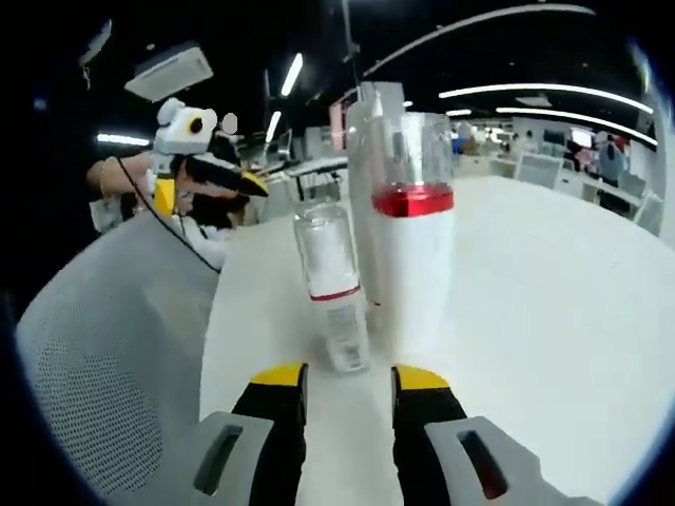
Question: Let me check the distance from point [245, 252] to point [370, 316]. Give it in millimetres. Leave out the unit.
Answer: 335

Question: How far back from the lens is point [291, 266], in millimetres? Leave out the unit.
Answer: 341

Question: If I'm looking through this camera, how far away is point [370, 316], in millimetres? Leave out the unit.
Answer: 217

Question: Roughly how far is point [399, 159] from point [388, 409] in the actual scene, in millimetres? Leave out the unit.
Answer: 155

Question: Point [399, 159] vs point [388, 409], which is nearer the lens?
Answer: point [399, 159]

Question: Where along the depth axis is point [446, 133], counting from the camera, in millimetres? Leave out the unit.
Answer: 88

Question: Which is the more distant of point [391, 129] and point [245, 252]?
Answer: point [245, 252]

